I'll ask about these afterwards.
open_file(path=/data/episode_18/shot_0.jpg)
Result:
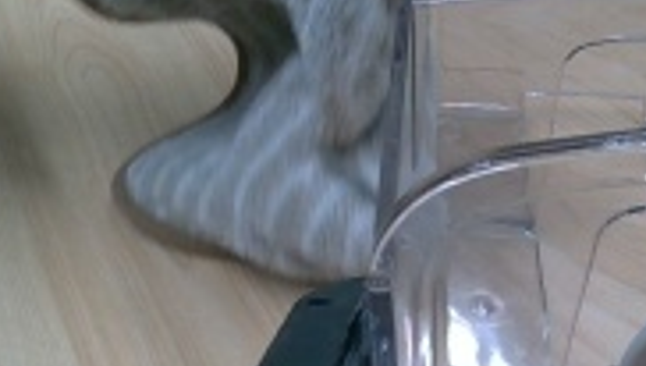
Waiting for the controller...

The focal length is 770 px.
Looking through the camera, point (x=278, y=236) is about 0.263 metres away.
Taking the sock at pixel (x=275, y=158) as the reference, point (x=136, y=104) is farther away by 0.104 metres.
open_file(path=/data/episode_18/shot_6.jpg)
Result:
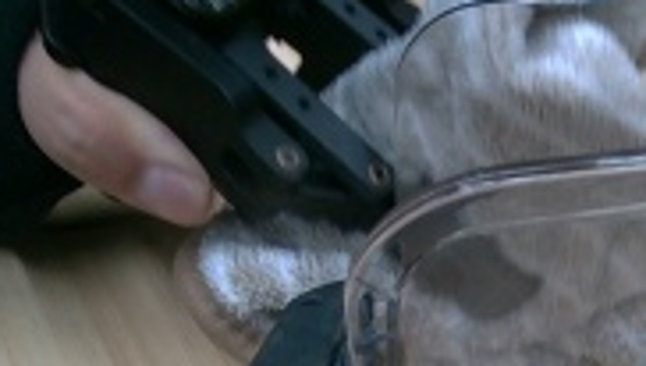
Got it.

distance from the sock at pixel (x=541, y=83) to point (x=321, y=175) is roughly 0.055 metres
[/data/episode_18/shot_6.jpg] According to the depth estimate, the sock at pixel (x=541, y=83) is 0.160 metres from the camera.
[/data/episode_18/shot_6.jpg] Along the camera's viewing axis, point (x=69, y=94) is 0.189 metres out.
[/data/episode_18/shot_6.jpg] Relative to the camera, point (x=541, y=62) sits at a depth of 0.160 metres.
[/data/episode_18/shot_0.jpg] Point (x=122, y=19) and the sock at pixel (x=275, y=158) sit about 0.059 metres from each other.
